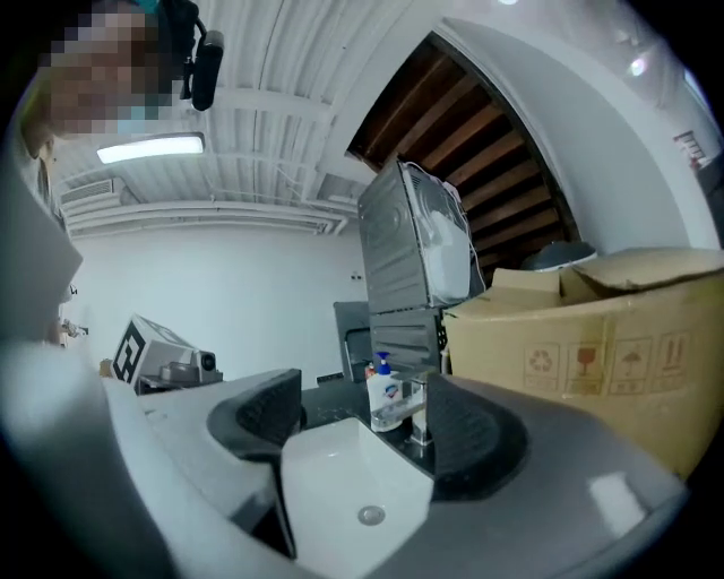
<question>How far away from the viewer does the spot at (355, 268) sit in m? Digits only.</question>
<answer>2.80</answer>
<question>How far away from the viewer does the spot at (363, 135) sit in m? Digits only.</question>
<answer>1.40</answer>
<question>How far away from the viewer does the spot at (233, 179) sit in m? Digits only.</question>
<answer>1.59</answer>
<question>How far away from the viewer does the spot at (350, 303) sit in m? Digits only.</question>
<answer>2.40</answer>
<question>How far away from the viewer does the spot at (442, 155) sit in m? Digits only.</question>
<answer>1.20</answer>
